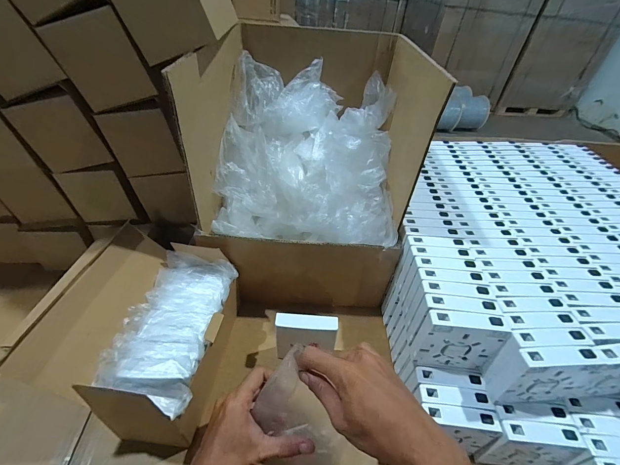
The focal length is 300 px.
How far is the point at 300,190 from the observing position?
1.595 feet

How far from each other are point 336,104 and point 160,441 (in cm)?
57.4

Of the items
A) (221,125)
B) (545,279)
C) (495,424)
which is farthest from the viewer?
(221,125)

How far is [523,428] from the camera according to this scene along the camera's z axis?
33.5 centimetres

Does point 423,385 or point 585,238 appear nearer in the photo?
point 423,385

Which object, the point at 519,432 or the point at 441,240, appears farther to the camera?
the point at 441,240

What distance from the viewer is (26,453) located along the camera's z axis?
1.234 feet

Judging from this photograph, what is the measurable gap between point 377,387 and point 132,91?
47.7 cm

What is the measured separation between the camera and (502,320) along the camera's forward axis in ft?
1.09

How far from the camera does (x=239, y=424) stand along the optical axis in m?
0.32

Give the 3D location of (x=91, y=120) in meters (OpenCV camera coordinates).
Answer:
(-0.291, -0.149, 0.397)

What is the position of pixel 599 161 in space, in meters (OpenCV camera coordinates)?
(0.642, -0.158, 0.663)

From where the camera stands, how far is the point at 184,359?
0.35 meters

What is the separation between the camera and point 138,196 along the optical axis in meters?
0.48

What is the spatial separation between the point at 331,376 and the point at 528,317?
0.24 meters

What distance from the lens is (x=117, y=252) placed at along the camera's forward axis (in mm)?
397

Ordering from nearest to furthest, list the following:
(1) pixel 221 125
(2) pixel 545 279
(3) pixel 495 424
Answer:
1. (3) pixel 495 424
2. (2) pixel 545 279
3. (1) pixel 221 125

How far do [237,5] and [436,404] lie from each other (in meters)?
2.75

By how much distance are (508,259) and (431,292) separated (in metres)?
0.15

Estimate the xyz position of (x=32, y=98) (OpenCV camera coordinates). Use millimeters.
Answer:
(-341, -165, 368)

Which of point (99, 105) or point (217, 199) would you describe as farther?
point (217, 199)

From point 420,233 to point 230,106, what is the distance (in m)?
0.37

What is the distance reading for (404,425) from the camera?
25.3 centimetres
